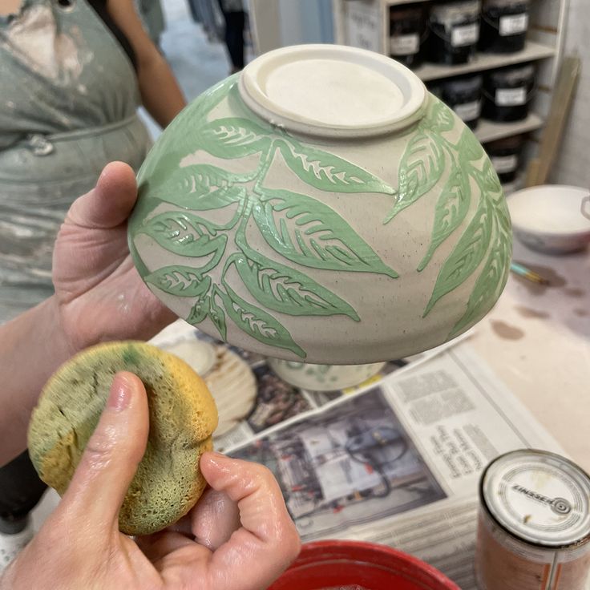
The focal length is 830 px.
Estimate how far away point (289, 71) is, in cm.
45.4
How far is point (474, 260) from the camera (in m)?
0.425
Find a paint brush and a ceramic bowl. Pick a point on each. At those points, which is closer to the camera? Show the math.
Paint brush: pixel (527, 273), depth: about 76.2 cm
Ceramic bowl: pixel (321, 212), depth: about 40.9 cm
Comparison: 40.9 < 76.2
Closer: ceramic bowl
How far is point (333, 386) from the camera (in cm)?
66.5
